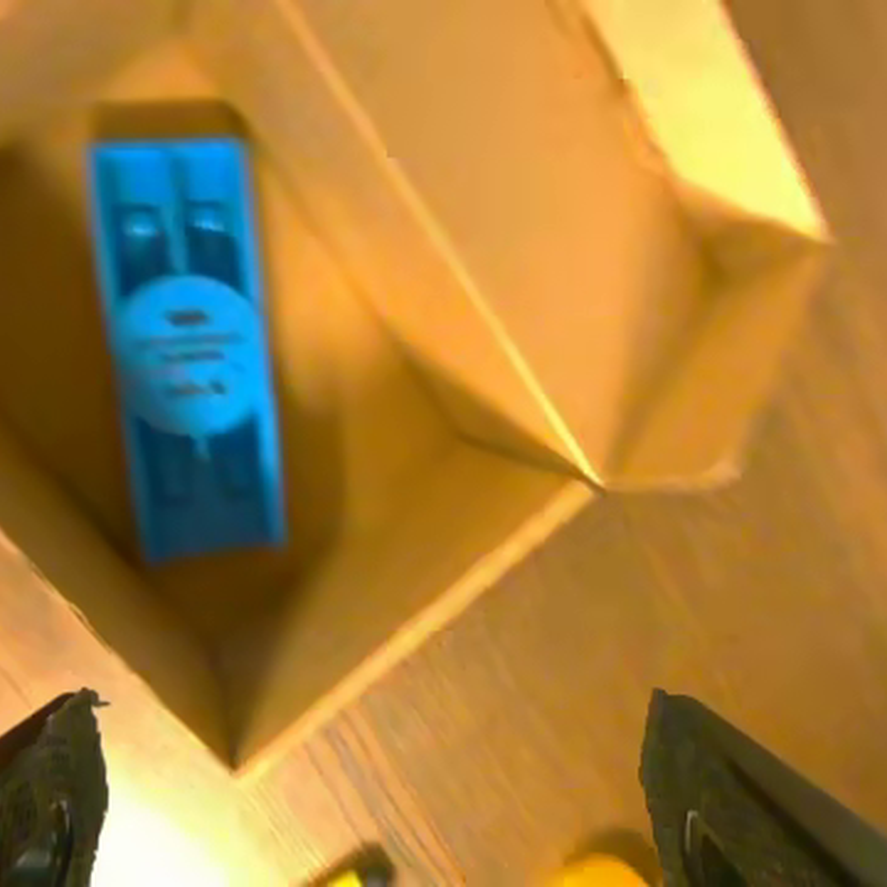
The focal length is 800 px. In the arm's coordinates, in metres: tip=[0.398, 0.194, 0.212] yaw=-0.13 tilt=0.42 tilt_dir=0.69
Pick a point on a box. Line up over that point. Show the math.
Box: pixel (538, 294)
Where the gripper would land: (220, 468)
Offset right in the image ≈ 0.087 m
Offset up in the image ≈ 0.060 m
Image right, in the arm's axes = (cos(yaw), sin(yaw)) = (cos(-0.13), sin(-0.13)) = (0.992, -0.130)
Image up, in the arm's axes = (-sin(yaw), cos(yaw)) = (0.130, 0.992)
Move = offset right × image right + offset up × image up = 0.087 × (0.992, -0.130) + 0.060 × (0.130, 0.992) = (0.094, 0.048) m
Target = tip + move = (0.398, 0.194) + (0.094, 0.048) = (0.492, 0.242) m
Distance to move = √(0.094² + 0.048²) = 0.106 m
Lined up before moving (within 0.02 m)? 0.106 ≥ 0.02, so no
